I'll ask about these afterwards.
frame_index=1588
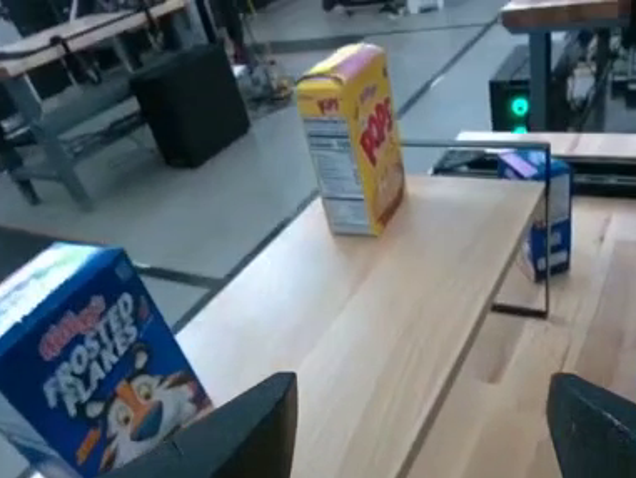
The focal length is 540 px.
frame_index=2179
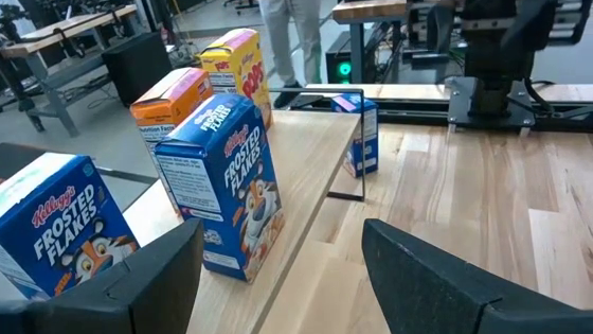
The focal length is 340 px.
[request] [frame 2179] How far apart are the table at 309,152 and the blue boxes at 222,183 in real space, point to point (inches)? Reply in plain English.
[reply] Roughly 8 inches in a straight line.
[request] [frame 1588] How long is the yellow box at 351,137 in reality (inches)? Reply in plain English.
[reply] 5 inches, roughly.
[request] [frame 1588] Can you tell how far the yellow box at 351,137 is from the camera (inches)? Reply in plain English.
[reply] Approximately 15 inches.
